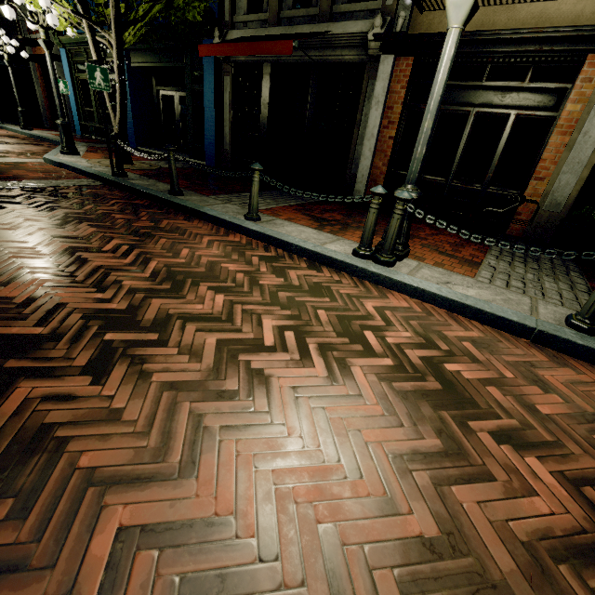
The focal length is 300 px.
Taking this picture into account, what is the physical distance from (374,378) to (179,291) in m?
1.91

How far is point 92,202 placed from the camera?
5125 mm

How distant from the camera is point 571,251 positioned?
270 centimetres

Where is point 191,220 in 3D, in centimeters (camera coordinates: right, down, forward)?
(-173, -126, 488)

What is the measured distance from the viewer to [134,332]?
86.7 inches

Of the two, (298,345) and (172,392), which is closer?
(172,392)

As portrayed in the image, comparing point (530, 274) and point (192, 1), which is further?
point (192, 1)

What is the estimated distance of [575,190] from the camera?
5.53m

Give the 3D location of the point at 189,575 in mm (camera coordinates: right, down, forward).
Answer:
(-386, 990, 1062)

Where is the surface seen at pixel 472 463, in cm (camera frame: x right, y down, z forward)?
(94, 89, 159)

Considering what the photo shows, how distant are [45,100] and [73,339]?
907 inches

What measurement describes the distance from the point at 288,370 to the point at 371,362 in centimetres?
64

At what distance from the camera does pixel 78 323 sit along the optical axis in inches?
86.8

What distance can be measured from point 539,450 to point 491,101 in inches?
273

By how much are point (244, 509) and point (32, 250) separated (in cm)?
354

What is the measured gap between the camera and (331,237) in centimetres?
450

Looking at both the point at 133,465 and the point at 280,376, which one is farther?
the point at 280,376

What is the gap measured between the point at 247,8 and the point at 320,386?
11.0 meters

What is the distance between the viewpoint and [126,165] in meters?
8.11

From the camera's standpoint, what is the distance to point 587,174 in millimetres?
5375

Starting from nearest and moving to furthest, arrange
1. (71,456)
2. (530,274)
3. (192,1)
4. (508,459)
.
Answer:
1. (71,456)
2. (508,459)
3. (530,274)
4. (192,1)

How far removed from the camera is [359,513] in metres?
1.30

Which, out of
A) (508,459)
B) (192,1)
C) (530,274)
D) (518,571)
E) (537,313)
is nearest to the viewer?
(518,571)
